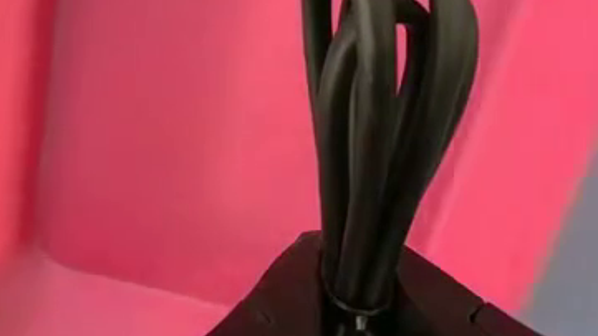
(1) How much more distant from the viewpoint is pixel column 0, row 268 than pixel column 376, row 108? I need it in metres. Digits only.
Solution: 0.150
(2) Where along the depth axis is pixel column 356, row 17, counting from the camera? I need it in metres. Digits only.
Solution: 0.068
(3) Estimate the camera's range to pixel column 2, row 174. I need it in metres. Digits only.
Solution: 0.208
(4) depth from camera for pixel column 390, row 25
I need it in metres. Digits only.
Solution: 0.067
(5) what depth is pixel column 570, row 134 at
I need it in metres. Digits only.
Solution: 0.216
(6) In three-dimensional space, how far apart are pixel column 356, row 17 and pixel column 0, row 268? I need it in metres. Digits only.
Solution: 0.208
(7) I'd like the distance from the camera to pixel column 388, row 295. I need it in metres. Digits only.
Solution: 0.084
